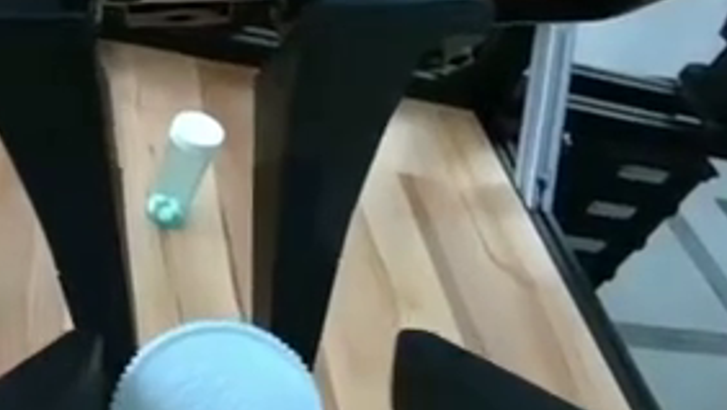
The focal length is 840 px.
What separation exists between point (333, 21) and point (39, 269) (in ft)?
0.957

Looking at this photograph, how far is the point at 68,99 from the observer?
12.8 centimetres

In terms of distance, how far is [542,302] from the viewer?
533 mm

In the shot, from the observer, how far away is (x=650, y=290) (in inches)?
85.26

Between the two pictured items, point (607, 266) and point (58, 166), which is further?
point (607, 266)

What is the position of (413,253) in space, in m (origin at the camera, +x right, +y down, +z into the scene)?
(0.028, 0.029, 0.514)

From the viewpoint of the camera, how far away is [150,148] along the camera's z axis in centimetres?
48.0

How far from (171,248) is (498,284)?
8.07 inches

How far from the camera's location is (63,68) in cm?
12.7

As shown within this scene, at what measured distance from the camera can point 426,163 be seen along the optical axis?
23.22 inches

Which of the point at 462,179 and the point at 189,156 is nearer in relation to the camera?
the point at 189,156

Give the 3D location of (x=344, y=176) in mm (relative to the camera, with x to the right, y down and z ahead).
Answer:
(-4, -5, 149)

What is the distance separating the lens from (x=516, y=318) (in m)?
0.510

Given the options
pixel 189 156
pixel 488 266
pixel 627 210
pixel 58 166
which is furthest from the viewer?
pixel 627 210

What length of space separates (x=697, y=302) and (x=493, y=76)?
174.3 cm

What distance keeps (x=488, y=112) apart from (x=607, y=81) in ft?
0.479

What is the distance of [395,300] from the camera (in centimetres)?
47.8

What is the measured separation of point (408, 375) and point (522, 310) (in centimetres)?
42.7

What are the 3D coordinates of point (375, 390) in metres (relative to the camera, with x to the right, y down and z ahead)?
(0.004, 0.092, 0.422)

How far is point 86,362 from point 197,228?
367mm

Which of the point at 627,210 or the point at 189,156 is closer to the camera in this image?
the point at 189,156

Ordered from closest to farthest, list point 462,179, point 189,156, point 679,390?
1. point 189,156
2. point 462,179
3. point 679,390

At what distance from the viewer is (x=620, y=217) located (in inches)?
30.91
